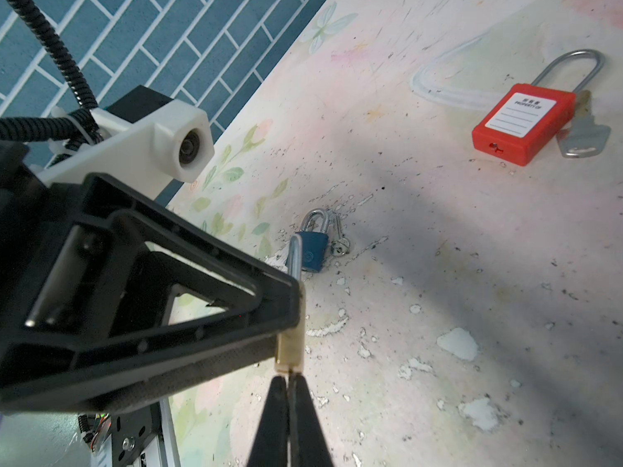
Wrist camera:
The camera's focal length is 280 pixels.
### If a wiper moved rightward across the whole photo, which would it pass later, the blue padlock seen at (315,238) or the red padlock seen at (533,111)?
the red padlock

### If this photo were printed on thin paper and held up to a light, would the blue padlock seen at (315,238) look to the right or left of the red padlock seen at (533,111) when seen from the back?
right

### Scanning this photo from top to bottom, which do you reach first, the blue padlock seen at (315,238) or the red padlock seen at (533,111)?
the red padlock

